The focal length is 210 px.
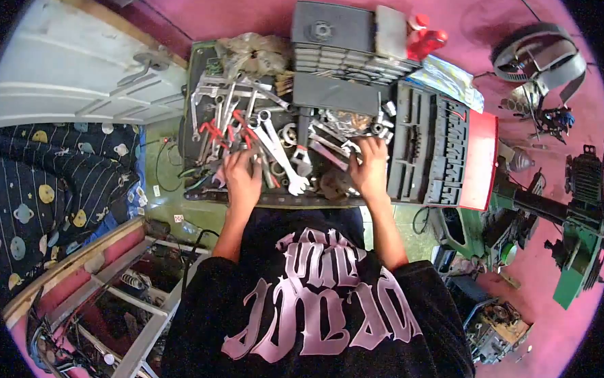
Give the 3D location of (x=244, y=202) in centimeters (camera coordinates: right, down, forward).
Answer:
(-12.0, 2.8, 42.7)

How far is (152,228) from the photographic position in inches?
51.35

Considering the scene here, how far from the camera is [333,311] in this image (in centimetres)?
25.1

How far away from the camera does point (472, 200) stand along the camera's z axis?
0.604 meters

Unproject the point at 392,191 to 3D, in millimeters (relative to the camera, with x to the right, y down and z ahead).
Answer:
(277, 7, 604)

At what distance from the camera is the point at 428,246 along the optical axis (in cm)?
144.8

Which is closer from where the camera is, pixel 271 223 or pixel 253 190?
pixel 253 190

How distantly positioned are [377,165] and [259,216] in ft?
1.055

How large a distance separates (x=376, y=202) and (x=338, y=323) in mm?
253

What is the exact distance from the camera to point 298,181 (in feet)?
1.924

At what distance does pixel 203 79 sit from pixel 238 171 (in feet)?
1.146

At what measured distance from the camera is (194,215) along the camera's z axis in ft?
4.621

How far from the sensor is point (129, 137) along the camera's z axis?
3.594 ft

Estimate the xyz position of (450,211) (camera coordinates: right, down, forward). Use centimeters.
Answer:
(105.0, 16.1, 120.7)

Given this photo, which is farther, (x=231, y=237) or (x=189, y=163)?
(x=189, y=163)

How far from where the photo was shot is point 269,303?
0.233 meters

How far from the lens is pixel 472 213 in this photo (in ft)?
3.006

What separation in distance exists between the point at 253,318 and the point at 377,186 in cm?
32.8

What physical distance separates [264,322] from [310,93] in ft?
1.625

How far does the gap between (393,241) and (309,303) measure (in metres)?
0.233
